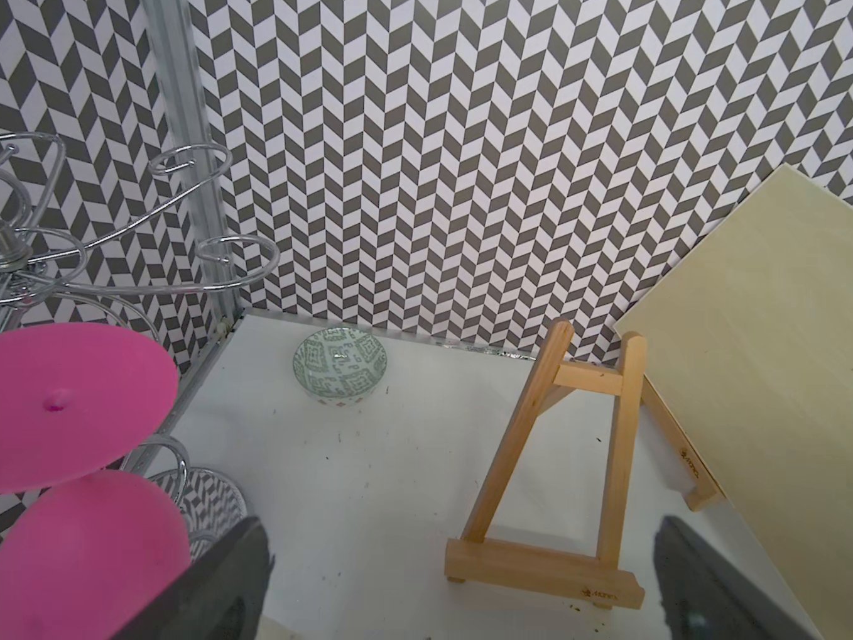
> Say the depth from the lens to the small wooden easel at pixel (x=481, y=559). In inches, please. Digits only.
16.1
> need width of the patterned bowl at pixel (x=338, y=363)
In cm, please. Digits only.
11.8
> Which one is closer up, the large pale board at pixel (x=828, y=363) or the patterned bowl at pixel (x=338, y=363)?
large pale board
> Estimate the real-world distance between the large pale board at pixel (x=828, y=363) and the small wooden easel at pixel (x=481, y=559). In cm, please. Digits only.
40.2
